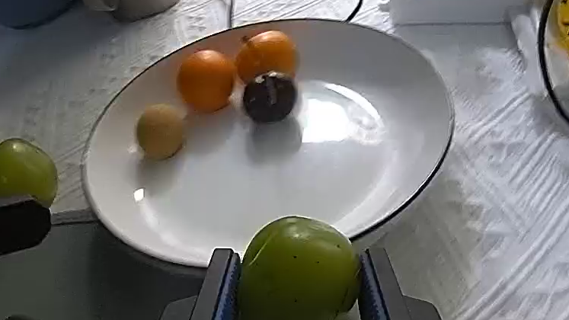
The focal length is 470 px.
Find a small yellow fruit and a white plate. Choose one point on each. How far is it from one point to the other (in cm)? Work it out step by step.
Small yellow fruit: at (161, 126), depth ≈ 23.0 cm
White plate: at (365, 139), depth ≈ 22.8 cm
Gap across the image ≈ 10.2 cm
Depth gap = 23.0 - 22.8 = 0.2 cm
Total distance = sqrt(gap across the image^2 + depth gap^2) = sqrt(10.2^2 + 0.2^2) = 10.2 cm
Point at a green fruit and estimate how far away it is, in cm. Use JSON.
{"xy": [302, 267], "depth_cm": 10.6}
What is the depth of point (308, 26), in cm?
27.8
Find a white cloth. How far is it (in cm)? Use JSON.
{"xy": [551, 250], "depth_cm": 17.2}
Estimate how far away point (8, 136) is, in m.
0.290
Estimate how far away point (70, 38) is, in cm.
38.0
